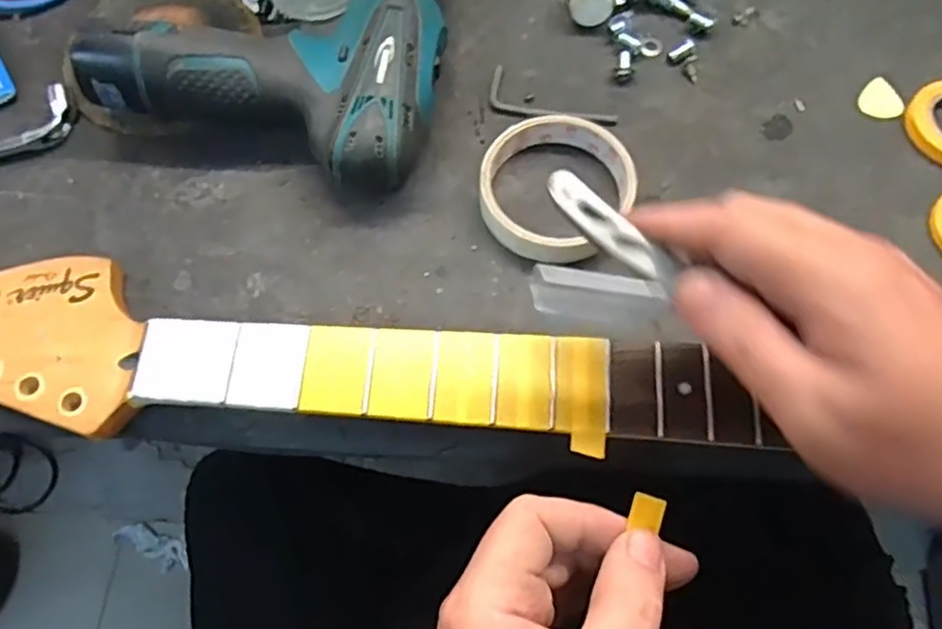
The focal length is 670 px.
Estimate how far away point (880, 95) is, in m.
0.401
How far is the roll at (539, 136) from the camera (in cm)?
37.4
